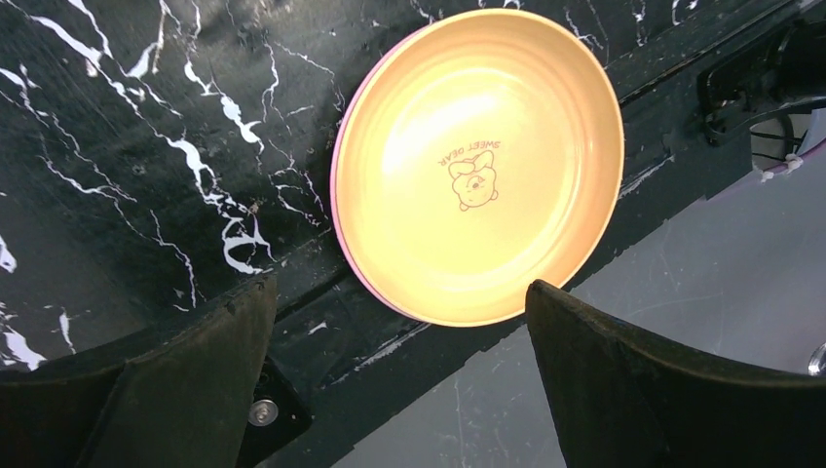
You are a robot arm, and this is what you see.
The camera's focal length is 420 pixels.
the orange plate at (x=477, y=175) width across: 0.20 m
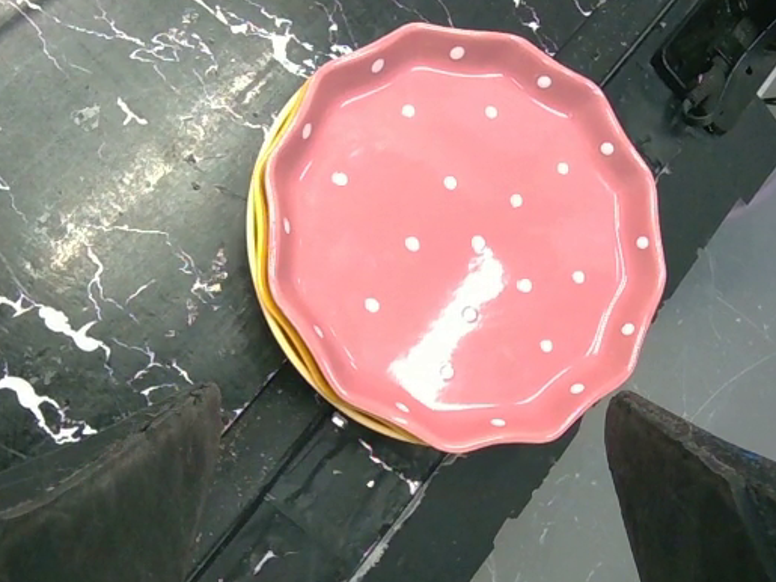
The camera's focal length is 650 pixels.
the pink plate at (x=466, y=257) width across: 0.19 m
